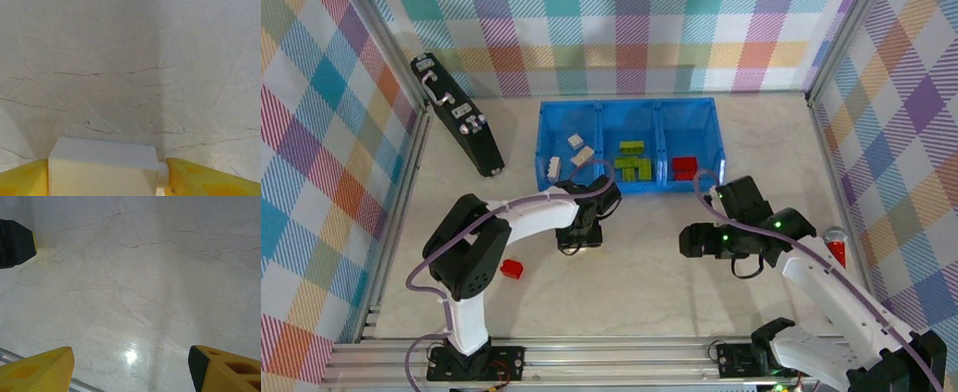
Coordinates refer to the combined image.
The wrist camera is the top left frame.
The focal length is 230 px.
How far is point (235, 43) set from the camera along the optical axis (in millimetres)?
83

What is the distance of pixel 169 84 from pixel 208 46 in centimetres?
1.9

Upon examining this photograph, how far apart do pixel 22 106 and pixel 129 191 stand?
52 mm

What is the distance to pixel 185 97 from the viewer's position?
0.292 feet

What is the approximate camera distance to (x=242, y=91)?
0.290 feet

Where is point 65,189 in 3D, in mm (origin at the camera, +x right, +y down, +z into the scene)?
(-23, 32, 82)

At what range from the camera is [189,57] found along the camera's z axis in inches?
3.30

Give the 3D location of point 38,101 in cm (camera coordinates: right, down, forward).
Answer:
(-3.6, 0.2, 8.9)

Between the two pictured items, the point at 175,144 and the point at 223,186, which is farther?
the point at 175,144

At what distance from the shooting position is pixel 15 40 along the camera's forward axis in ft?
0.265

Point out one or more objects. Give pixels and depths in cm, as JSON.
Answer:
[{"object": "cream lego", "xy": [101, 180], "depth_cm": 8.1}]

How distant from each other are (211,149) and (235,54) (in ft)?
0.124

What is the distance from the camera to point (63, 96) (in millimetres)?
88

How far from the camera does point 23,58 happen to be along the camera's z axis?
0.083 meters

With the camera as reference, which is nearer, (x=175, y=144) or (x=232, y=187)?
(x=232, y=187)

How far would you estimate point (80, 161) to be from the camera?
8.0 cm
